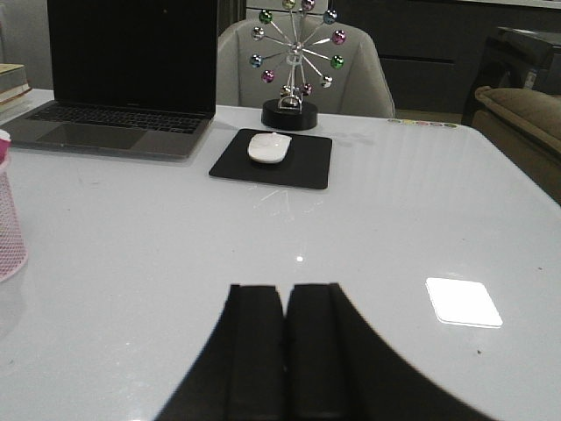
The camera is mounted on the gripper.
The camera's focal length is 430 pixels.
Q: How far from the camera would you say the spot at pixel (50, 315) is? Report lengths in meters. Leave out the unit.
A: 0.345
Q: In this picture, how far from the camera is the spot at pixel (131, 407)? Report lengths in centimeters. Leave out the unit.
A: 28.0
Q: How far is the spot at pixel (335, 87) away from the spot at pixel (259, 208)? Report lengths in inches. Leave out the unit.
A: 23.2
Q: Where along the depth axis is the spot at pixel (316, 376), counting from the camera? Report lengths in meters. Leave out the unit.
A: 0.081
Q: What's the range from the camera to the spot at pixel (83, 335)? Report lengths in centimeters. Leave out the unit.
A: 32.9
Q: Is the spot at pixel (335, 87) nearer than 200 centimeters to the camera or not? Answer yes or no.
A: yes
